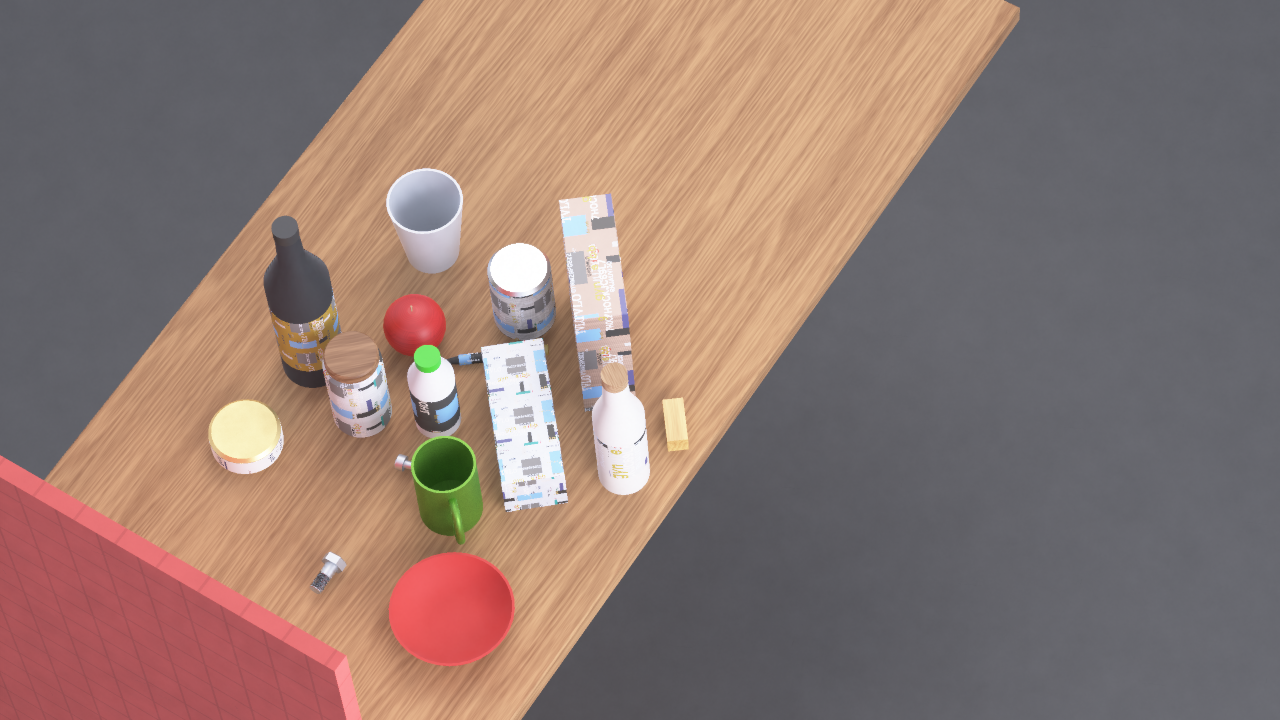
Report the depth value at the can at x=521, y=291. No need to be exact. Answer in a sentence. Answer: The camera sees the can at x=521, y=291 at a depth of 4.9 meters.
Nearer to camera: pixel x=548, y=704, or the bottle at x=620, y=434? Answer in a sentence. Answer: In this photo, of pixel x=548, y=704 and the bottle at x=620, y=434, the one closer to the camera is the bottle at x=620, y=434.
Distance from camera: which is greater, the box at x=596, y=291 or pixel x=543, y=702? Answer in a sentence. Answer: Of the two, the box at x=596, y=291 and pixel x=543, y=702, the farther is pixel x=543, y=702.
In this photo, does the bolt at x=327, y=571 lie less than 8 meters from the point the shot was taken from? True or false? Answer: True
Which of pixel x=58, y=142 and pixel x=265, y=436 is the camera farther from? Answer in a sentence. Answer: Of pixel x=58, y=142 and pixel x=265, y=436, the one with the larger depth is pixel x=58, y=142.
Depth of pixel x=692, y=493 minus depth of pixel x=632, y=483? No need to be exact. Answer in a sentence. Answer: Depth-wise, pixel x=692, y=493 exceeds pixel x=632, y=483 by 1.0 meters.
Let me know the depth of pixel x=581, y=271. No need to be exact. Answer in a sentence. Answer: The camera sees pixel x=581, y=271 at a depth of 4.8 meters.
